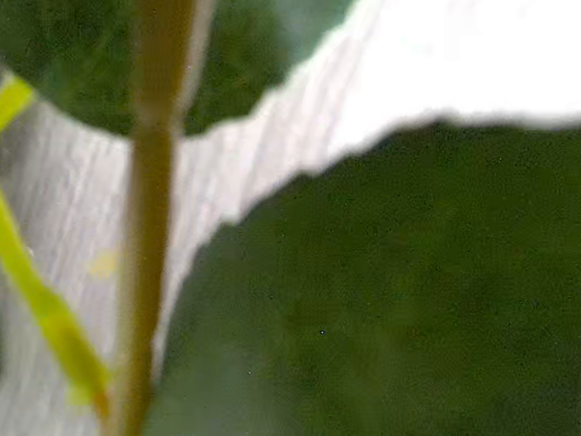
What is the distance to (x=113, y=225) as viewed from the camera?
11.6 centimetres

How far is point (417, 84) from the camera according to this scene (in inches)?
4.21

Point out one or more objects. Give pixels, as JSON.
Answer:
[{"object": "thin stem", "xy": [144, 225]}]

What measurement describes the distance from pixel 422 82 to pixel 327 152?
0.019 metres

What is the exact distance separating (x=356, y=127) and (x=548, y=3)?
0.033 m

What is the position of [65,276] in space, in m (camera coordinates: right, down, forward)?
(-0.051, 0.013, 0.120)

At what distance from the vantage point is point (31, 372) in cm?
12.6

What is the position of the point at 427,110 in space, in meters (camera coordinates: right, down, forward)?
(0.021, -0.018, 0.108)

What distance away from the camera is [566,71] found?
0.105 metres

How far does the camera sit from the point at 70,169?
11.4 cm

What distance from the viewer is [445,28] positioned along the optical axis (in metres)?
0.104

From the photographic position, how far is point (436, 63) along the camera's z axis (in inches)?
4.17

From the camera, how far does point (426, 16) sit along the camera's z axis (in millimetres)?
104
